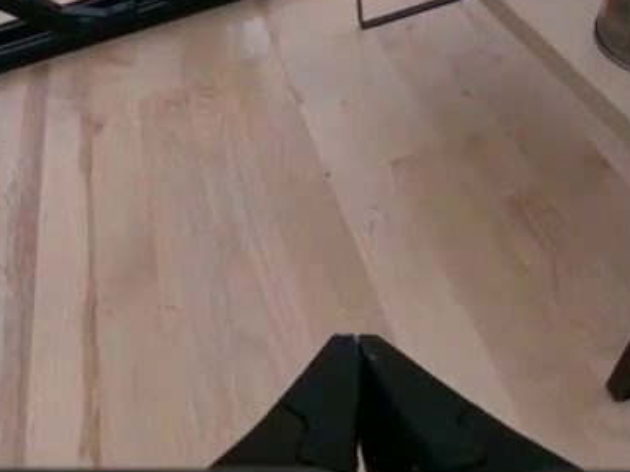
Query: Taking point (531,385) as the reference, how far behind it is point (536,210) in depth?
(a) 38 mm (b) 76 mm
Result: b
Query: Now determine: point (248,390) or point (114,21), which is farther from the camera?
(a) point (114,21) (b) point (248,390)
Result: a
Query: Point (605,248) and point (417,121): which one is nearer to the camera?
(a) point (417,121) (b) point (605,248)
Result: b
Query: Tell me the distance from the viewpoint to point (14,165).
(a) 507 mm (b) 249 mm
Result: a
